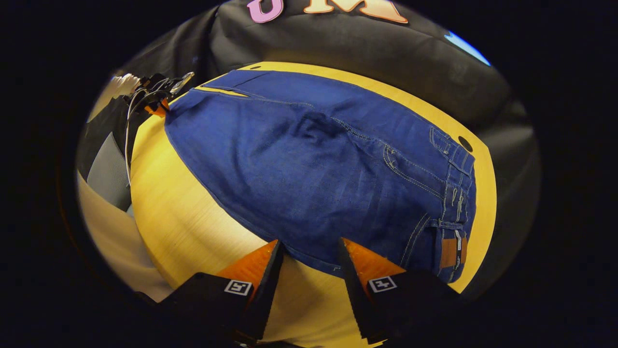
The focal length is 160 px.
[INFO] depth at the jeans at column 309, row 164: 179 millimetres
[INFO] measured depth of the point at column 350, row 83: 312 millimetres
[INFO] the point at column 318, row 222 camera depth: 145 millimetres
